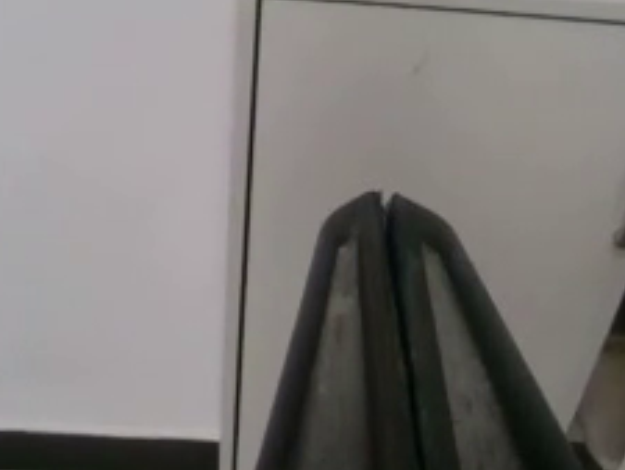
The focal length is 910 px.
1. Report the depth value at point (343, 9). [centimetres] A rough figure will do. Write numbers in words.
Thirty centimetres.
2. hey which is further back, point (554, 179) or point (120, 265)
Point (120, 265).
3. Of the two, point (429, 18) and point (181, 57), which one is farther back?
Point (181, 57).
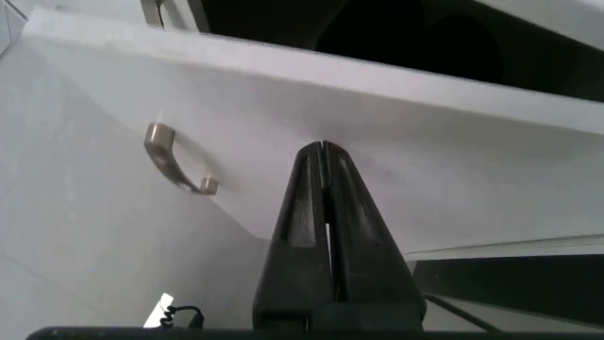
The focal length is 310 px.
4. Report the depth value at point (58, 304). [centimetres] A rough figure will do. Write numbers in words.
Fifty-one centimetres.
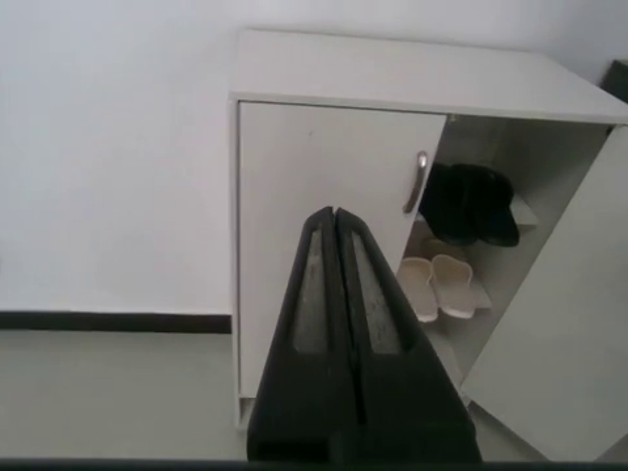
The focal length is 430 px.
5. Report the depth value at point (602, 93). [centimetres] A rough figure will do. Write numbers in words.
Thirty-nine centimetres.
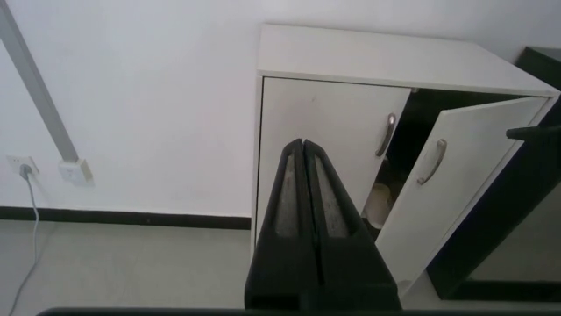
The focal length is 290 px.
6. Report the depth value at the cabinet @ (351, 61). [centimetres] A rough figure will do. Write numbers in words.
Thirty-three centimetres.
